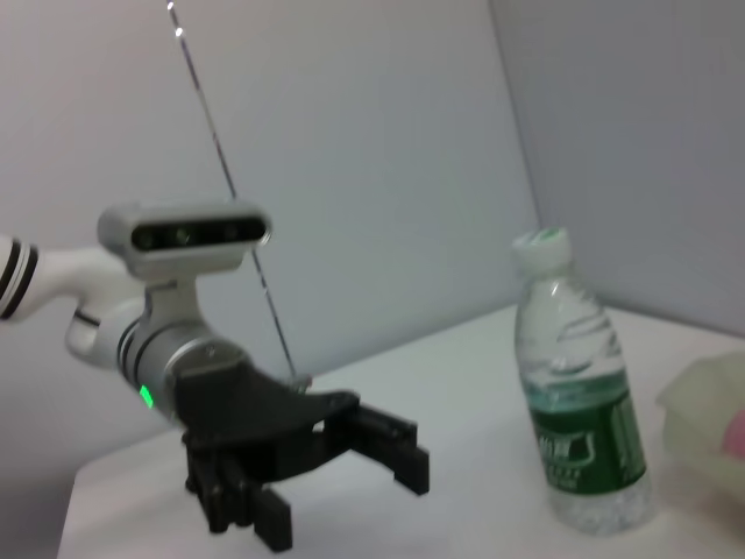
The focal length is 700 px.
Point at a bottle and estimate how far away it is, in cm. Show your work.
Pixel: (570, 360)
Endpoints: (539, 232), (611, 533)
Size in the image = sqrt((611 - 539)^2 + (533 - 232)^2) = 309 px
Real size: about 17.5 cm
Distance = focal length * real size / size in the image = 700 * 17.5 / 309 = 39.6 cm
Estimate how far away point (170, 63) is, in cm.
77.0
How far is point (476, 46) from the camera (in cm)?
87.2
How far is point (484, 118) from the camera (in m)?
0.886
